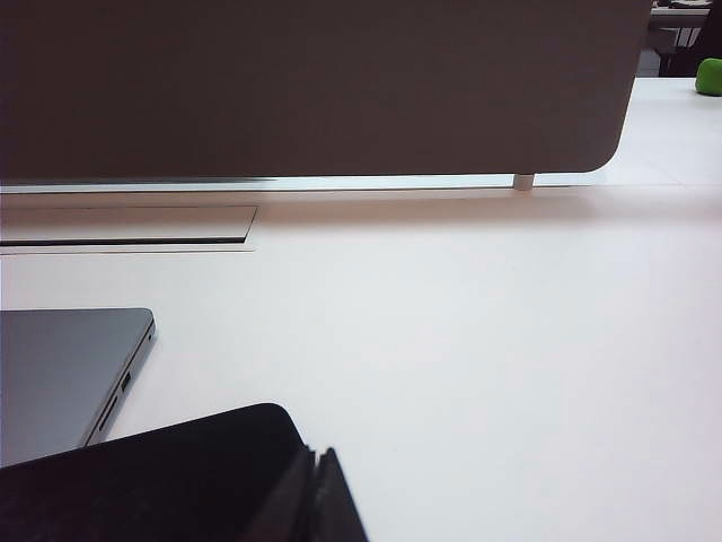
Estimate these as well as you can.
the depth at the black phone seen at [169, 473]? Approximately 248 mm.
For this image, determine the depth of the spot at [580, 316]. Depth: 396 mm.
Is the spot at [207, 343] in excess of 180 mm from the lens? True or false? True
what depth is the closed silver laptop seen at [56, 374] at The depth is 312 mm.
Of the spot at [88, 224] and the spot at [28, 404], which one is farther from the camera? The farther one is the spot at [88, 224].
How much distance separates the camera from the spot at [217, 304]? 413 mm.
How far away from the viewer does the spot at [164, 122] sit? Roughly 571 mm from the viewpoint.
